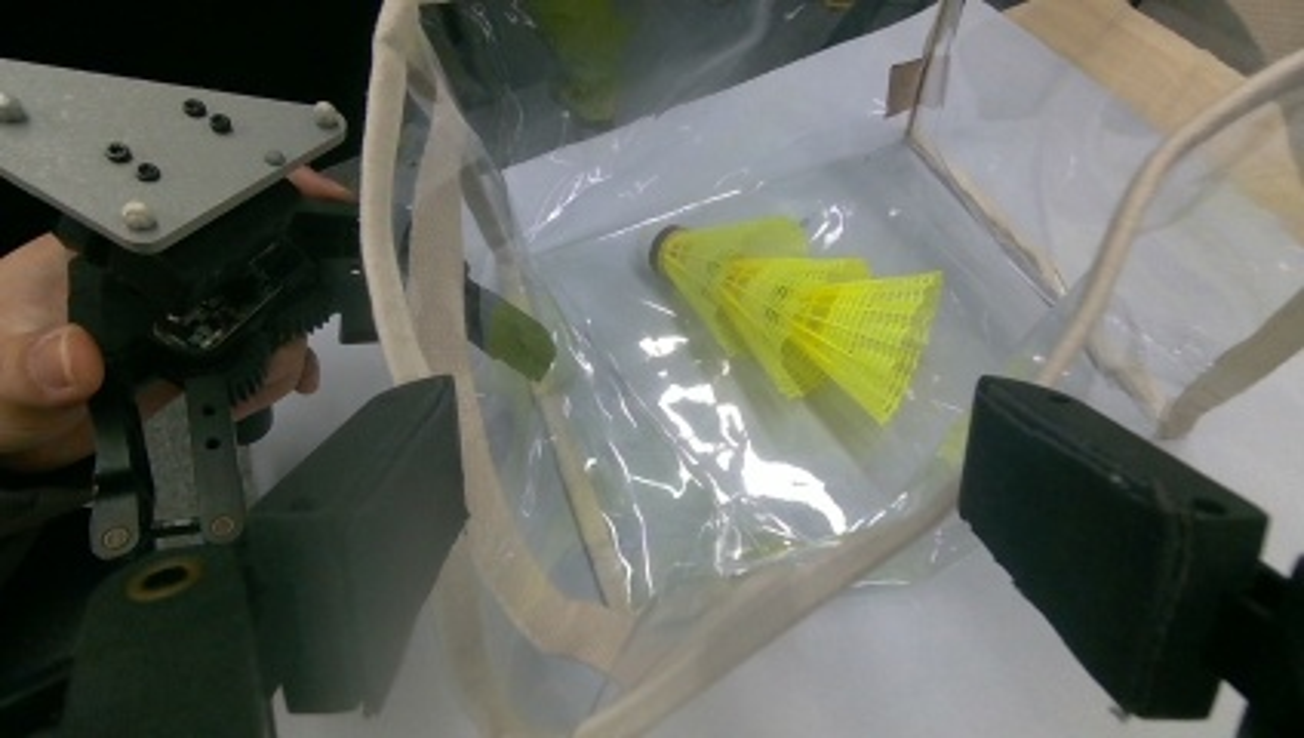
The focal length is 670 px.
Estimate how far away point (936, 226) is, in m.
0.342
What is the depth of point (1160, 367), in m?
0.288
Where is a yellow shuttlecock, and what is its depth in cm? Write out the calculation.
Location: (690, 253)
Opposite edges: (689, 301), (785, 219)
Size in the image = √((785 − 689)² + (301 − 219)²) = 126 px
Real size ≈ 5.7 cm
Distance from the camera = focal length × real size / size in the image = 670 × 5.7 / 126 = 30.3 cm
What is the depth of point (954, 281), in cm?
32.4
